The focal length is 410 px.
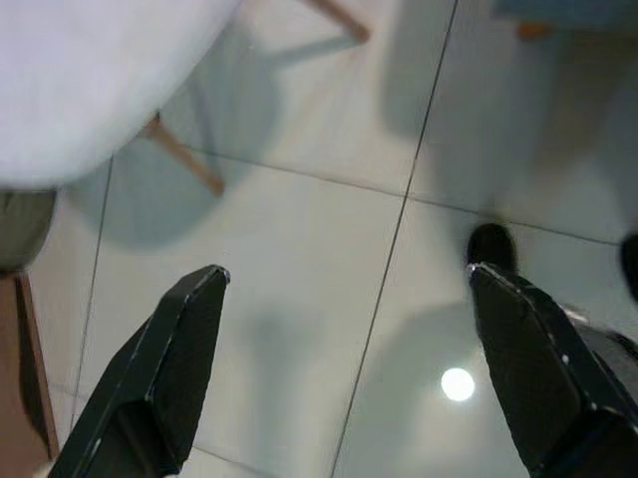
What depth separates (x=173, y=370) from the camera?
0.075m

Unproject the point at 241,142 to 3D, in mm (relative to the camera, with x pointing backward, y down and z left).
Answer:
(-804, -189, 157)

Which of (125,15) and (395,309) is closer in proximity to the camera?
(125,15)

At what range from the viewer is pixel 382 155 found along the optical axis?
2.317ft

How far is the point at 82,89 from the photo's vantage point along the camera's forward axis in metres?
0.342

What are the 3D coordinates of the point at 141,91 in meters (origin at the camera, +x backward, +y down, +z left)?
(-0.347, -0.126, 0.154)

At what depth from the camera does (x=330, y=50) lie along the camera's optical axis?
73.6 cm

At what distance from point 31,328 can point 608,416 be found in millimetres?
1136

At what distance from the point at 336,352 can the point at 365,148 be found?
1.207ft

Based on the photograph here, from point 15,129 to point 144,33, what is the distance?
0.463 ft

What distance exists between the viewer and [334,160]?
73.7 cm

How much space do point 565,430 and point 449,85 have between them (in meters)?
0.689

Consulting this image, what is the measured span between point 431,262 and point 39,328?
903 millimetres

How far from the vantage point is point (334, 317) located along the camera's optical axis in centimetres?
73.5

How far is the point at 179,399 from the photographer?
7.8 cm

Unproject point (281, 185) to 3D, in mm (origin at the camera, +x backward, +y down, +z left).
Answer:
(-781, -101, 76)

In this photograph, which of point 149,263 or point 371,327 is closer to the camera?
point 371,327

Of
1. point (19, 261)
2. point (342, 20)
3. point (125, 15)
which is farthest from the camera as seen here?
point (19, 261)

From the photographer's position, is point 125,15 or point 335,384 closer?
point 125,15

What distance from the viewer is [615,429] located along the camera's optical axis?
0.064 metres

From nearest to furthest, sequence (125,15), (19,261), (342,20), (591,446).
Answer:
1. (591,446)
2. (125,15)
3. (342,20)
4. (19,261)

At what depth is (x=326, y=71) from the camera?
0.741 meters

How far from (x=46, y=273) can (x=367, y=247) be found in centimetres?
75.7
